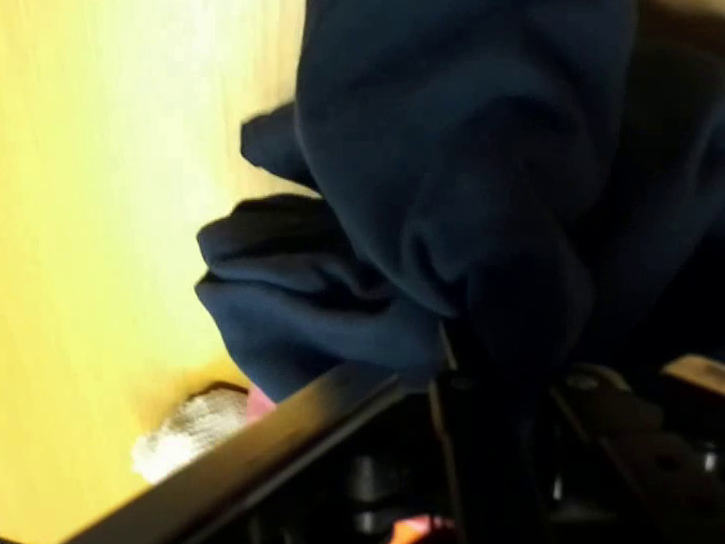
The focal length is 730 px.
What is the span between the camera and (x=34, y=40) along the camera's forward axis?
1.201ft

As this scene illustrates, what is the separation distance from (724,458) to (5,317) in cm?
48.4

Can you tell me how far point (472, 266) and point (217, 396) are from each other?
1.107ft

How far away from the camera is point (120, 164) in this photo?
395mm

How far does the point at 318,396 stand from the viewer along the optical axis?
0.12m

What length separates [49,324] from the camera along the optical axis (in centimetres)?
48.7

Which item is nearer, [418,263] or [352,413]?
[352,413]

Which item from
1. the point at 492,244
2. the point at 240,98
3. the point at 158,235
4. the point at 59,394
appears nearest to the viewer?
the point at 492,244

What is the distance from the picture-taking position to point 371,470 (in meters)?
0.12

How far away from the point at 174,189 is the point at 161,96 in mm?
52

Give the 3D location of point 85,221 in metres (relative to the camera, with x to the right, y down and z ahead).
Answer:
(-0.161, -0.029, 0.426)

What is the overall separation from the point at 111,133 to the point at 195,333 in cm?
13.3

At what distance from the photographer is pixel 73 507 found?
0.61m

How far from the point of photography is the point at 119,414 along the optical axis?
20.60 inches

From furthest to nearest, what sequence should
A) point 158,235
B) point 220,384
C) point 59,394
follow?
point 59,394 → point 220,384 → point 158,235

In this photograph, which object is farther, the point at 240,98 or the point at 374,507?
the point at 240,98

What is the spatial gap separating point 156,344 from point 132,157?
0.440ft

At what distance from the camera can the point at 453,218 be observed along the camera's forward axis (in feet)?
0.51

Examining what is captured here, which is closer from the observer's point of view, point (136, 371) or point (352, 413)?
point (352, 413)

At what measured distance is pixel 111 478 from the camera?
0.57 meters

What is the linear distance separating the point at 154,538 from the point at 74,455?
0.53 m

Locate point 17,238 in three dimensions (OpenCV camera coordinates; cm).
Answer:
(-21.2, -2.0, 45.0)

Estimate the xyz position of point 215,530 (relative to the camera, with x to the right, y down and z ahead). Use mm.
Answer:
(-18, 32, 89)
